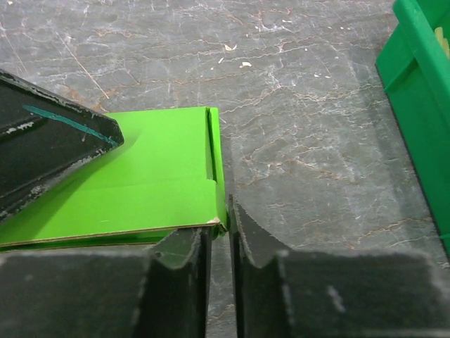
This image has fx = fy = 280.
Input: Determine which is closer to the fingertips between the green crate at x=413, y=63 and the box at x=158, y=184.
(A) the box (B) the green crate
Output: (A)
